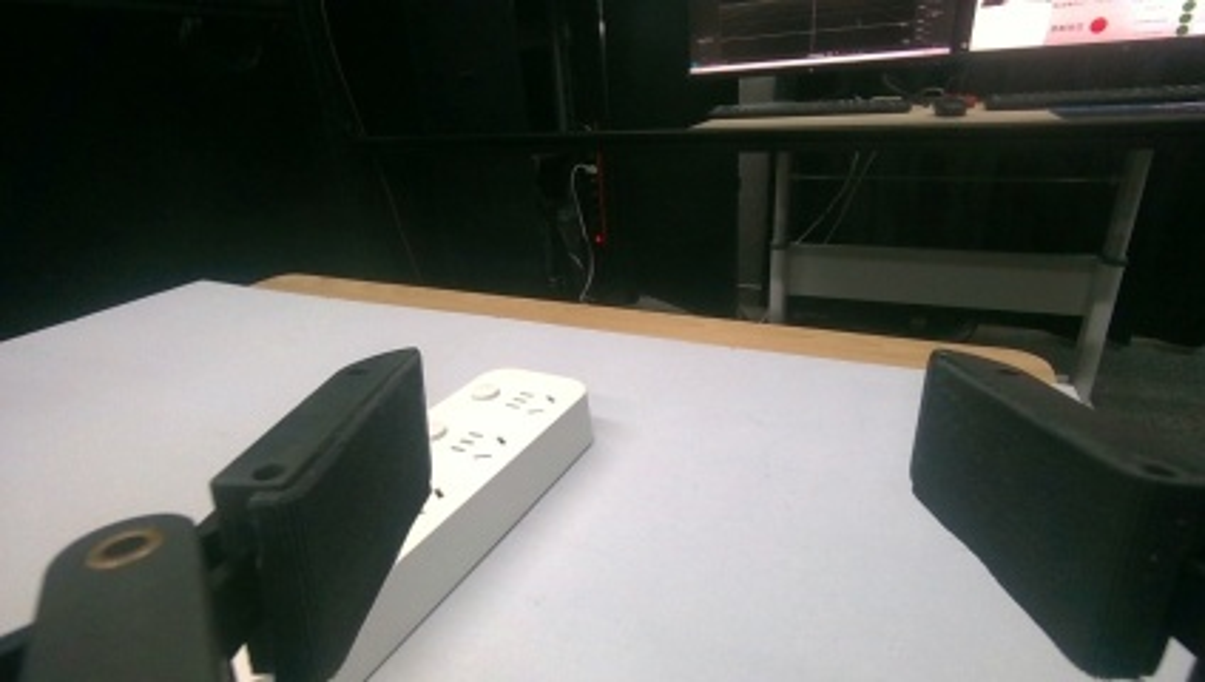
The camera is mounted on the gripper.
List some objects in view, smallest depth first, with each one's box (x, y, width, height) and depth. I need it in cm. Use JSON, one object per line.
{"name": "desk", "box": [0, 278, 1083, 404], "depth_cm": 27.9}
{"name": "white power strip", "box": [335, 369, 259, 313], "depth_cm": 28.6}
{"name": "black keyboard", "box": [983, 82, 222, 29], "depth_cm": 111.3}
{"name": "black keyboard", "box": [710, 97, 202, 22], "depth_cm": 133.9}
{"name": "desk", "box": [699, 108, 506, 293], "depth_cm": 145.4}

